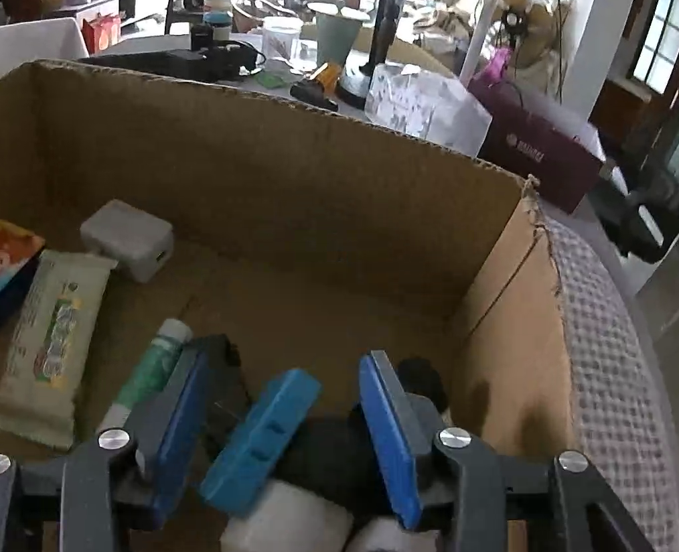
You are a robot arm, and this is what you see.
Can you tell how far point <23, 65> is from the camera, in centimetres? 18.5 centimetres
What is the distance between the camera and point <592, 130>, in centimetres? 51.0 centimetres
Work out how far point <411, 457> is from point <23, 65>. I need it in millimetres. 299 millimetres
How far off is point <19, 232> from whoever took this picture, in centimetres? 20.5 centimetres
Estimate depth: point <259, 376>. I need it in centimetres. 21.8 centimetres
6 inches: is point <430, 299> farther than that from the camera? yes
